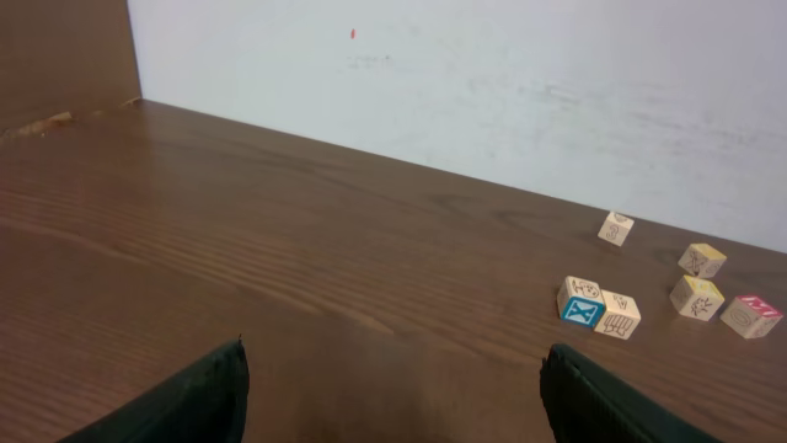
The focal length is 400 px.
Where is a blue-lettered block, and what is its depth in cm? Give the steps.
Position in the image: (581, 300)
Opposite edges: (575, 321), (587, 281)
Size in pixels = sqrt((587 - 575)^2 + (321 - 281)^2) = 42 px
Actual size ≈ 3.9 cm
Depth = focal length * actual size / size in pixels = 400 * 3.9 / 42 = 37.1 cm
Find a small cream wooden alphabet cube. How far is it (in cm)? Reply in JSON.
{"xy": [701, 260], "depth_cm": 46.8}
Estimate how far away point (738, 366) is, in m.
0.357
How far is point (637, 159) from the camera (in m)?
0.552
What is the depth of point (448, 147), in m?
0.602
